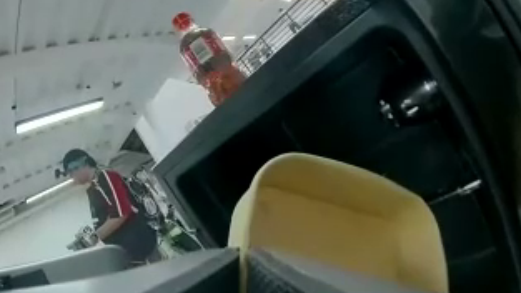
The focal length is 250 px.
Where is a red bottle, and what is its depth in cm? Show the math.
Position in the image: (202, 49)
Edges: (188, 66), (222, 43)
Size in pixels = sqrt((222 - 188)^2 + (66 - 43)^2) = 41 px
Physical size: about 5.4 cm
Depth = focal length * physical size / size in pixels = 250 * 5.4 / 41 = 32.9 cm
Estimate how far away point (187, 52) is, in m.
0.335
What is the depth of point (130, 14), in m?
2.411
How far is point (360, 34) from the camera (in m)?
0.169
